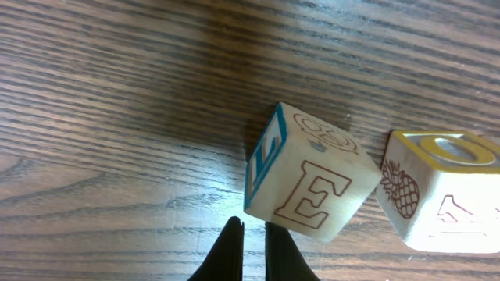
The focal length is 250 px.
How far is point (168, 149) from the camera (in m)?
0.10
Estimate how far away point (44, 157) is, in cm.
10.4
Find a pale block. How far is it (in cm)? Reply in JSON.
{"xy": [313, 172], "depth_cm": 6.8}
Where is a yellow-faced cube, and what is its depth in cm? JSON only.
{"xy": [438, 192], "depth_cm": 7.2}
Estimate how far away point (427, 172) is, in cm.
7.4
